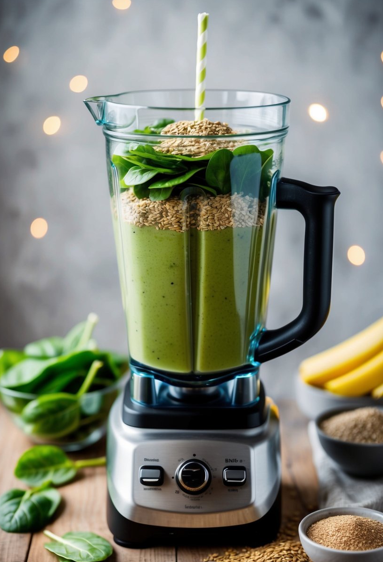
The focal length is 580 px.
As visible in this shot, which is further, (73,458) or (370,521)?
(73,458)

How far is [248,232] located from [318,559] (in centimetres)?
38

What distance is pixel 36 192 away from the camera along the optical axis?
111 cm

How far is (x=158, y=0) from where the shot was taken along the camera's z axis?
101 cm

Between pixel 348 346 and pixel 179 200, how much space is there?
21.9 inches

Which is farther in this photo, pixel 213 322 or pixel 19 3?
pixel 19 3

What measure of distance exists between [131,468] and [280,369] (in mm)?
529

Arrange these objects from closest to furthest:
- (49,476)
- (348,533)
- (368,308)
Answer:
1. (348,533)
2. (49,476)
3. (368,308)

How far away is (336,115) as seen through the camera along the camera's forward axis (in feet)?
3.41

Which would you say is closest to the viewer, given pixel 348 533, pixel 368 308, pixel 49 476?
pixel 348 533

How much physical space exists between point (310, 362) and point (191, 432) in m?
0.42

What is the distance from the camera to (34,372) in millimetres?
970

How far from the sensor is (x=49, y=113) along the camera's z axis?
3.49ft

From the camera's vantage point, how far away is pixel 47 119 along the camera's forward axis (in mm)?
1068

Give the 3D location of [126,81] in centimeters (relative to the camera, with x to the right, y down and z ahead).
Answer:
(-12, -35, 104)

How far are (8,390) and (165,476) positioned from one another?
0.37 meters

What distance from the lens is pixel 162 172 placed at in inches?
25.1

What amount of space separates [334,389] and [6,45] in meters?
0.84

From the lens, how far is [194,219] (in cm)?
66

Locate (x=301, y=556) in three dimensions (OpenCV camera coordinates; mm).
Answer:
(135, 339, 718)

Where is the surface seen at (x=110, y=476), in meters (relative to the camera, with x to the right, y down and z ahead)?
(-0.11, 0.25, 0.76)

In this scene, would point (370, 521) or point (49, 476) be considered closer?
point (370, 521)

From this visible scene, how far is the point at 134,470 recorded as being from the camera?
72cm
